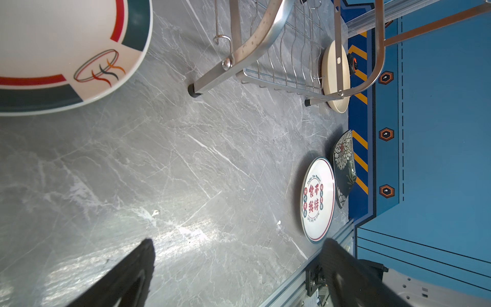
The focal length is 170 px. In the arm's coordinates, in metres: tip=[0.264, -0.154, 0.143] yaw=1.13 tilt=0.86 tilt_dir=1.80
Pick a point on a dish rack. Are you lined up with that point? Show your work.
Dish rack: pixel (287, 69)
Where the gripper would land, going straight down: (156, 202)
Offset right in the picture: about 0.263 m
Offset up in the picture: about 0.220 m
Picture right, in the arm's axes = (cos(yaw), sin(yaw)) = (cos(1.13), sin(1.13)) = (0.427, 0.904)
Picture up, in the arm's axes = (-sin(yaw), cos(yaw)) = (-0.904, 0.427)
Move = offset right * picture right + offset up * picture up = 0.263 * (0.427, 0.904) + 0.220 * (-0.904, 0.427) = (-0.087, 0.332) m
Target = tip + move = (0.264, -0.154) + (-0.087, 0.332) = (0.177, 0.178) m
Length of the move = sqrt((-0.087)^2 + 0.332^2) = 0.343 m
Lined up (within 0.02 m)? 0.343 >= 0.02, so no
